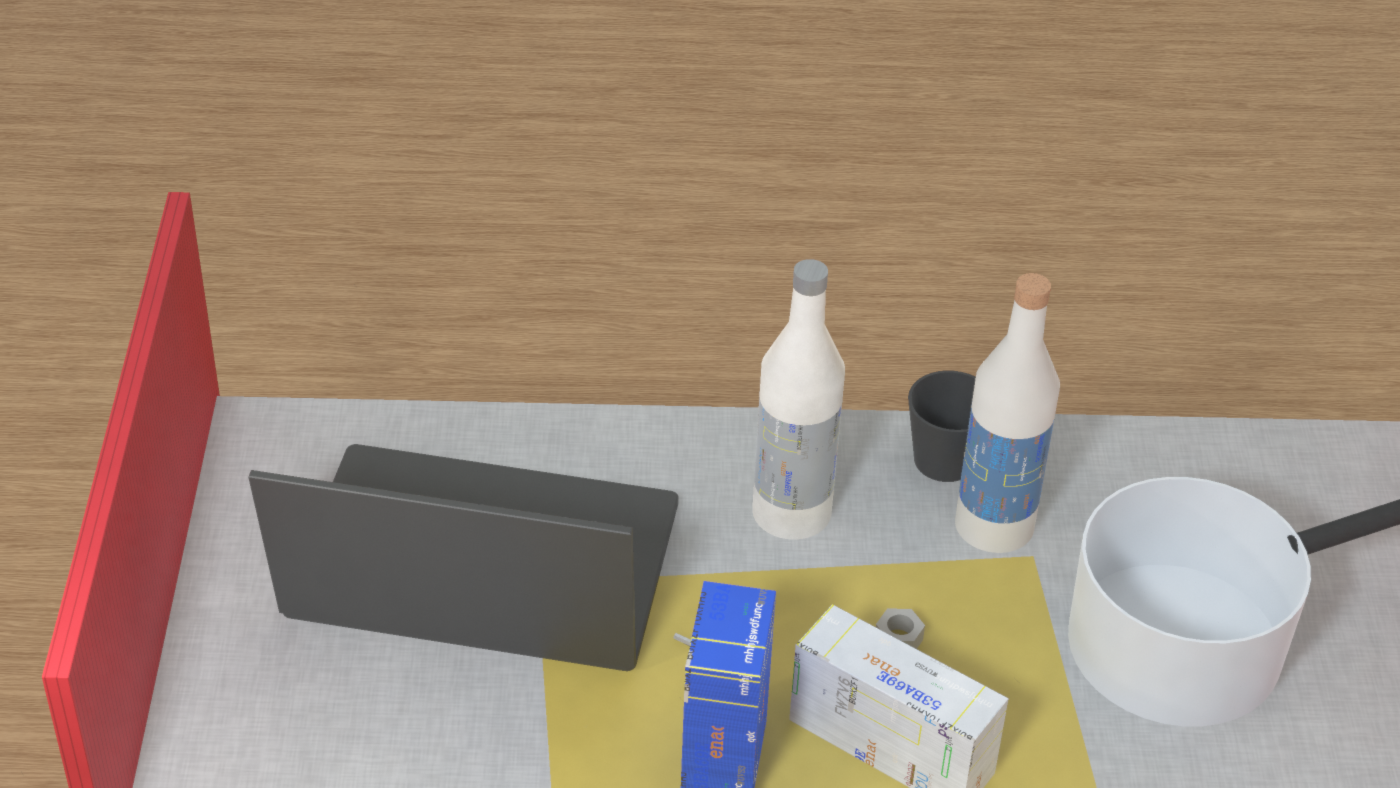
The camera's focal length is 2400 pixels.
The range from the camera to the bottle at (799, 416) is 7.1 ft.
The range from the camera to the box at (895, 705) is 6.6 ft.
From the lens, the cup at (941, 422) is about 7.7 ft away.
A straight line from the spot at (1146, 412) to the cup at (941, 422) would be 3.4 ft long.
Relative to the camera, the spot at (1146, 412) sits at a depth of 10.9 ft.
